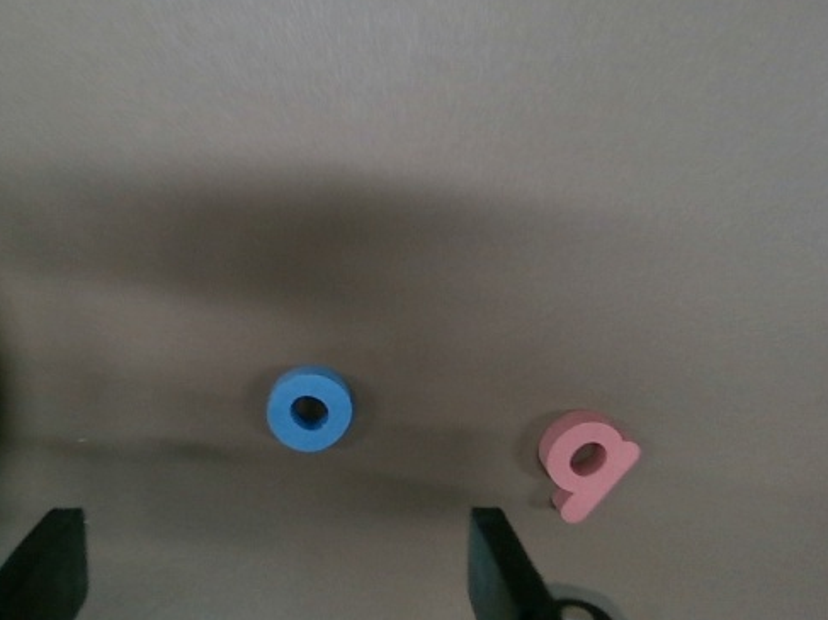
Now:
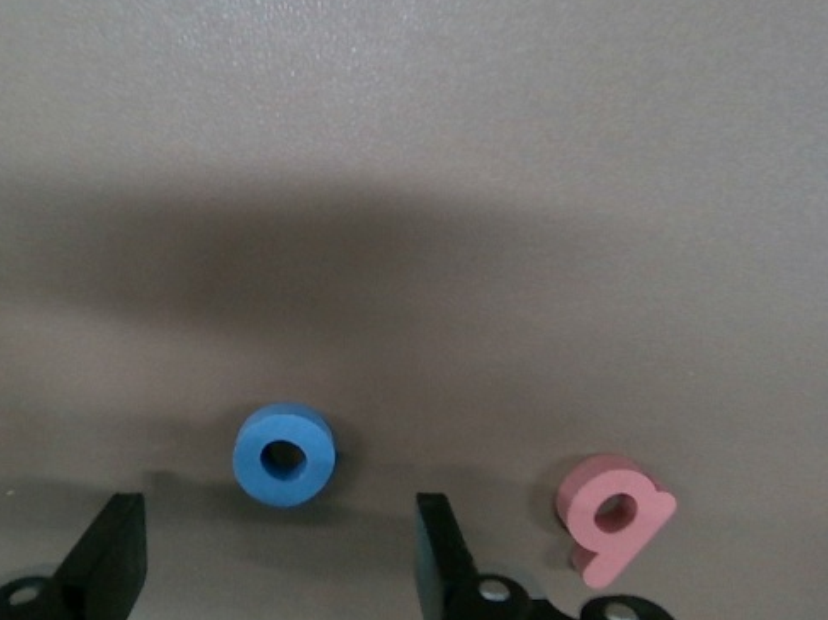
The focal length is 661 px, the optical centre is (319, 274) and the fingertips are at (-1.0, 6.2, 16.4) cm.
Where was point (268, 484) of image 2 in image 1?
[295, 432]
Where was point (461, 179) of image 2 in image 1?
[459, 178]
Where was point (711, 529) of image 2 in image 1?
[671, 473]
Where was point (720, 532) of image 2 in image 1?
[679, 477]
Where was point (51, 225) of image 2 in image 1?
[117, 217]
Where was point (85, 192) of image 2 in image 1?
[145, 190]
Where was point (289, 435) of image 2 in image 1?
[314, 392]
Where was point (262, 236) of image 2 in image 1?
[292, 227]
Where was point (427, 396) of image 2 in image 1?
[429, 360]
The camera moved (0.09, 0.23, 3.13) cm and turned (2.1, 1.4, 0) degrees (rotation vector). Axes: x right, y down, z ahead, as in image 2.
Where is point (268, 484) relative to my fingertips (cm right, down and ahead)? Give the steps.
Match in image 1: (295, 432)
Lens distortion: small
Without the rotation = (295, 432) rotated by (-2.1, -1.4, 0) degrees = (279, 458)
Disparity in y = 458 − 484 = -26 px
Pixels from centre = 458 − 274 = 184 px
Depth = (focal length × move down − pixels from centre × move ahead) ÷ disparity = (661 × 0.23 − 184 × 3.13) ÷ (-26) = (152.03 − 575.92) ÷ (-26) = -423.89 ÷ (-26) = 16.3 cm
Right of the camera = (x − centre x) × depth ÷ focal length = (268 − 319) × 16.3 ÷ 661 = -1.3 cm
Down from the camera = (y − centre y) × depth ÷ focal length = (484 − 274) × 16.3 ÷ 661 = 5.2 cm
Offset = (right, down, depth) − fingertips = (-1.3, 5.2, 16.3) − (-1.0, 6.2, 16.4) = (-0.3, -1.0, -0.1) cm
Between the fingers? maybe
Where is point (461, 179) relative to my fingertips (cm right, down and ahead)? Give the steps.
Match in image 1: (459, 178)
Lens distortion: small
Without the rotation = (459, 178) rotated by (-2.1, -1.4, 0) degrees = (442, 203)
Disparity in y = 203 − 179 = 24 px
Pixels from centre = 203 − 274 = -71 px
Depth = (focal length × move down − pixels from centre × move ahead) ÷ disparity = (661 × 0.23 − (-71) × 3.13) ÷ 24 = (152.03 − (-222.23)) ÷ 24 = 374.26 ÷ 24 = 15.6 cm
Right of the camera = (x − centre x) × depth ÷ focal length = (461 − 319) × 15.6 ÷ 661 = 3.4 cm
Down from the camera = (y − centre y) × depth ÷ focal length = (179 − 274) × 15.6 ÷ 661 = -2.2 cm
Offset = (right, down, depth) − fingertips = (3.4, -2.2, 15.6) − (-1.0, 6.2, 16.4) = (4.4, -8.4, -0.8) cm
Between the fingers? no
